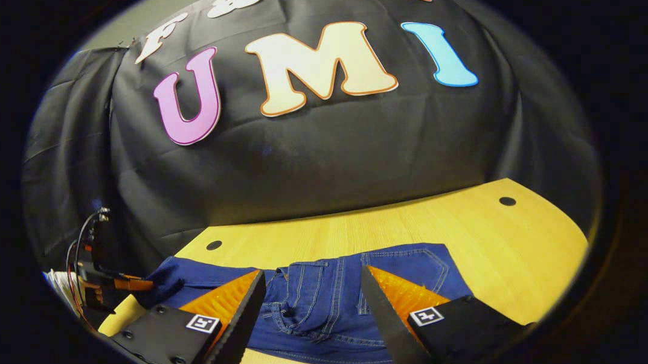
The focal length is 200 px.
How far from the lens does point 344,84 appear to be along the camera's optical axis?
16.58 inches

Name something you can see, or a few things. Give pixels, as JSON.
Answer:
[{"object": "waist", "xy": [310, 311]}]

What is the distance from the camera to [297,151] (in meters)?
0.474

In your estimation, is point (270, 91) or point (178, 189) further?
point (178, 189)

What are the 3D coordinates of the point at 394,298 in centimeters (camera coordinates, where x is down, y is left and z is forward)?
(7.9, -4.5, 9.1)

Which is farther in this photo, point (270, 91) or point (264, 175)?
point (264, 175)

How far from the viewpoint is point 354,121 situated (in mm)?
450

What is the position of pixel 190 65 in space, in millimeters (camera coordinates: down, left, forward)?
(-423, 401, 383)

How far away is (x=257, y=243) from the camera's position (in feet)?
1.432

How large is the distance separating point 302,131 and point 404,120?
0.860 feet

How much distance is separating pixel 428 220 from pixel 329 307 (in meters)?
0.337

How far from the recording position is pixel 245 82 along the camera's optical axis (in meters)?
0.421

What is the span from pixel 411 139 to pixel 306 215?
0.381 metres

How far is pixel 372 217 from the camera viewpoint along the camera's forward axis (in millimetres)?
488

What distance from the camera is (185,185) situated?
51.4cm

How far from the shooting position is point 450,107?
0.429 meters

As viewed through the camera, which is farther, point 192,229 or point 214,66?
point 192,229

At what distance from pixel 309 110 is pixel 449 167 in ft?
1.441
